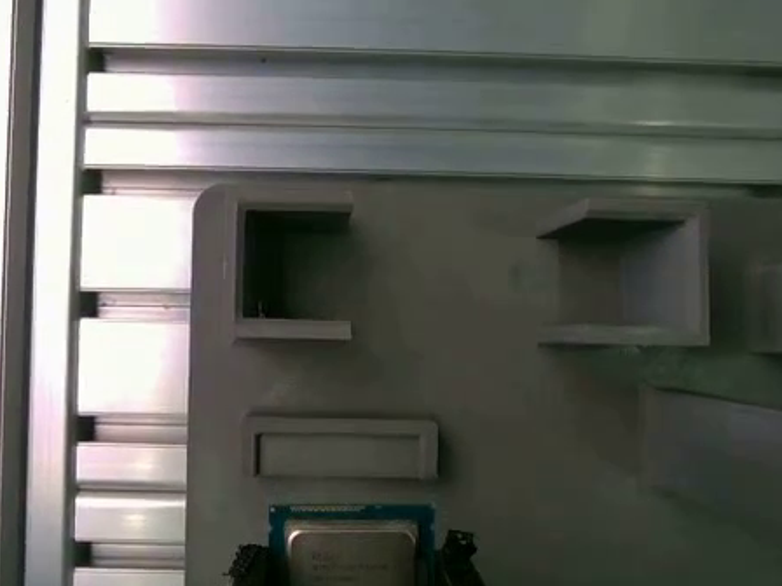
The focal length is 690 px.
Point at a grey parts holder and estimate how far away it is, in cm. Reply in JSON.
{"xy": [632, 257], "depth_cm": 20.8}
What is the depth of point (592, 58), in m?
0.228
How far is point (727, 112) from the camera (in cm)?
22.9
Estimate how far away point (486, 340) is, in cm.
21.7
